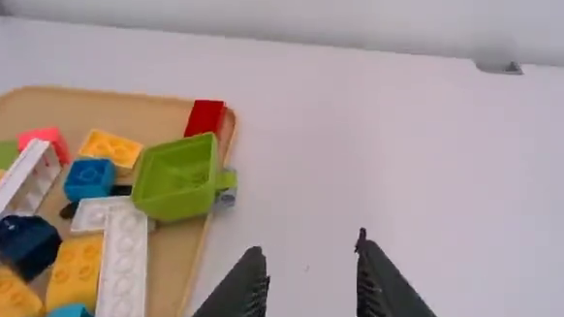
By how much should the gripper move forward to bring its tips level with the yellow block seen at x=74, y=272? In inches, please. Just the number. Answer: 4.9
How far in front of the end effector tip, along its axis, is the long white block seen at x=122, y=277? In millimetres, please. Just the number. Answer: 125
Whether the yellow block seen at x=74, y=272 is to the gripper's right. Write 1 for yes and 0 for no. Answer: 0
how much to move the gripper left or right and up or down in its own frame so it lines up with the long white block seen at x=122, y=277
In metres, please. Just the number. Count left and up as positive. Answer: [0.136, -0.145]
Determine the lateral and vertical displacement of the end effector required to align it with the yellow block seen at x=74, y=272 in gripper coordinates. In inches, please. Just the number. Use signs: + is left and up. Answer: [6.7, -5.6]
